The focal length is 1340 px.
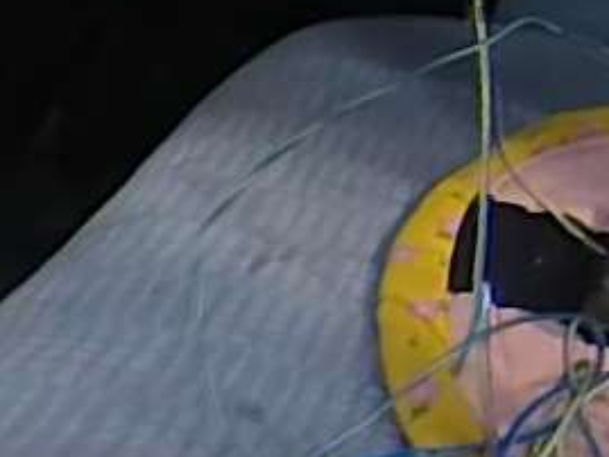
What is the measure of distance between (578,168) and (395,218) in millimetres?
104

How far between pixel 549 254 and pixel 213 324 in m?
0.12

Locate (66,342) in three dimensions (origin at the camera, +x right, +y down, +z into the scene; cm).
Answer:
(-6.5, 3.1, 37.8)

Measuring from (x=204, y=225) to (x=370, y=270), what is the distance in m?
0.06

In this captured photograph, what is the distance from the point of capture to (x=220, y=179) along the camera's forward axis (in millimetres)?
484

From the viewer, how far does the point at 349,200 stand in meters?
0.49

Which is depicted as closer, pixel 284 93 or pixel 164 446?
pixel 164 446

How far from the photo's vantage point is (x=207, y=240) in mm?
443

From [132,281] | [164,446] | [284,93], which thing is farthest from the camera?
[284,93]

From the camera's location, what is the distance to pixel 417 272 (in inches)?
16.75

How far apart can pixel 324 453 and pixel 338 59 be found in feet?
0.92

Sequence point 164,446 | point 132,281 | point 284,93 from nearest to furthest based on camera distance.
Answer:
point 164,446 → point 132,281 → point 284,93

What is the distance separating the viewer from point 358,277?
17.13 inches

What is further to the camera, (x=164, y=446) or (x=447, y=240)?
(x=447, y=240)

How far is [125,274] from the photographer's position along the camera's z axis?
42.2 cm

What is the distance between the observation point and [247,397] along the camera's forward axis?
0.36 m

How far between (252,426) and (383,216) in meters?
0.14

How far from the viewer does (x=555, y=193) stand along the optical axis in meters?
0.52

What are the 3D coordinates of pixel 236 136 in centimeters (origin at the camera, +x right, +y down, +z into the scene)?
(-2.6, -3.5, 51.7)

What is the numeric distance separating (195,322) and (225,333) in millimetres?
10

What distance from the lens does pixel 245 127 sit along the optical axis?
0.53 meters

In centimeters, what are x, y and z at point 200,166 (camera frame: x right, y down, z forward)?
(-3.8, -2.3, 49.2)
